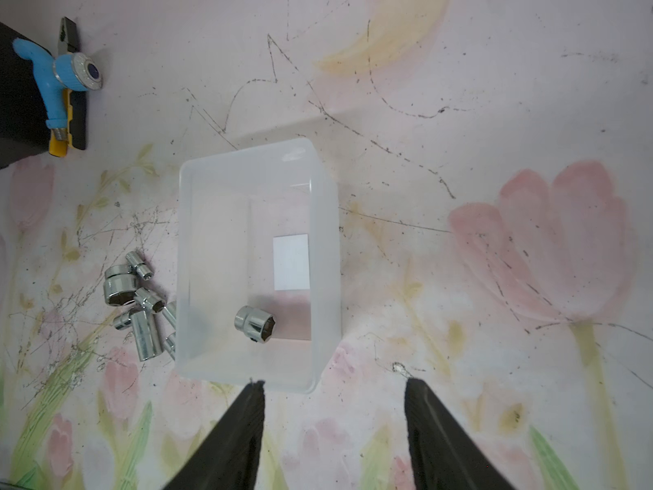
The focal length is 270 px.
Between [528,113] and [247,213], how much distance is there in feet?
0.794

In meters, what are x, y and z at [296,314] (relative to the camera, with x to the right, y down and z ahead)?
(-0.027, 0.057, 0.245)

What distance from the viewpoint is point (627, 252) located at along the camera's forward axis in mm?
168

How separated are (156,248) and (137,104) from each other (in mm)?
170

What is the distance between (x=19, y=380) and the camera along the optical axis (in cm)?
38.5

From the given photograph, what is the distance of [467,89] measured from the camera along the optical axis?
20.5 cm

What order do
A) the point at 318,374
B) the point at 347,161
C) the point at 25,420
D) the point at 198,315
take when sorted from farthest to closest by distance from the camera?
the point at 25,420
the point at 347,161
the point at 198,315
the point at 318,374

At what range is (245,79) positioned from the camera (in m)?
0.280

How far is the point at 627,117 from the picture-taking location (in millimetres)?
170

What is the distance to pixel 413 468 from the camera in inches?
3.40

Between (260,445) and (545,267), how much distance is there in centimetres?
19.8

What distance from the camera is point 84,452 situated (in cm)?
33.2

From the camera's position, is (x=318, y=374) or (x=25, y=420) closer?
(x=318, y=374)

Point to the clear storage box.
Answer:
(206, 254)

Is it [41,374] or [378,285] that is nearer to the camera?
[378,285]

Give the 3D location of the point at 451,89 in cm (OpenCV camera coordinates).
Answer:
(9.7, -11.3, 20.9)

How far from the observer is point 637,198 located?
0.548 feet

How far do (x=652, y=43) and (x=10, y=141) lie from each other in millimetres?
636
